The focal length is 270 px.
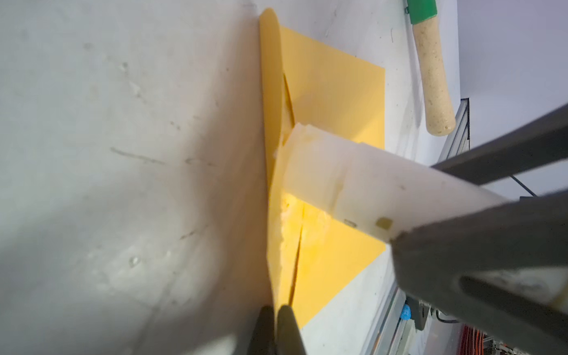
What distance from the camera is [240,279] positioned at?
3.56 inches

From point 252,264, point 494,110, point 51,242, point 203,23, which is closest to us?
point 51,242

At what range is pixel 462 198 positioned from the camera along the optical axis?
7.4 cm

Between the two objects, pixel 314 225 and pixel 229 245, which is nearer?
pixel 229 245

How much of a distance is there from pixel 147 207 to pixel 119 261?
0.012 meters

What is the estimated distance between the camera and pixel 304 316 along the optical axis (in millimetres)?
119

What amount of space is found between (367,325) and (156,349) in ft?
0.476

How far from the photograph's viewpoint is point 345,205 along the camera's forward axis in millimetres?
85

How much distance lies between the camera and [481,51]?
17.62 inches

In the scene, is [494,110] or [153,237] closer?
[153,237]

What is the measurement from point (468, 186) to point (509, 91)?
1.725 feet

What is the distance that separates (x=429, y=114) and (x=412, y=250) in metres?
0.196

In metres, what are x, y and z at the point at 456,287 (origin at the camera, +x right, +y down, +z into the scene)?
(0.043, 0.025, 0.070)

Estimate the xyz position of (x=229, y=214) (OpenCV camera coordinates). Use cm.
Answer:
(-1.7, 1.1, 8.5)

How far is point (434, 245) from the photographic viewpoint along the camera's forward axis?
6.8 cm

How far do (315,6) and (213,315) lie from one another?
0.114m

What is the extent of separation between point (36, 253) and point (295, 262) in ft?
0.263

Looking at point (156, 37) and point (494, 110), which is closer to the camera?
point (156, 37)

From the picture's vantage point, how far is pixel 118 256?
0.199 ft

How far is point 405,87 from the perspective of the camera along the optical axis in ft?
0.713

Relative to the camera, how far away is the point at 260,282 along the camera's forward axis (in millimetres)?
98

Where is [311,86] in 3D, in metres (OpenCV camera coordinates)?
(0.011, -0.035, 0.110)

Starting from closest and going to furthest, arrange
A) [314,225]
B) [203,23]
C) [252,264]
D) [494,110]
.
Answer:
[203,23], [252,264], [314,225], [494,110]
